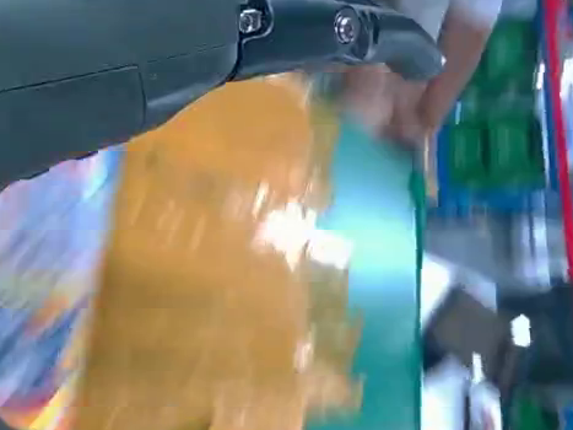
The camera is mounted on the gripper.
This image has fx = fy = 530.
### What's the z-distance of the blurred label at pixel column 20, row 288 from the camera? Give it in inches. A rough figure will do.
It's 11 in away.

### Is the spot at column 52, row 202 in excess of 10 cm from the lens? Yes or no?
yes

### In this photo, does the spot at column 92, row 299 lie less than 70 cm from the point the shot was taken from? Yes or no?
yes

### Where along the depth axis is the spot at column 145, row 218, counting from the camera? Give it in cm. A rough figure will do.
Maybe 36 cm.

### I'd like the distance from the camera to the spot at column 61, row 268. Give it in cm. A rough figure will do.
Approximately 30 cm.

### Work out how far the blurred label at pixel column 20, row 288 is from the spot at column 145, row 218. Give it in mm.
I get 96 mm.

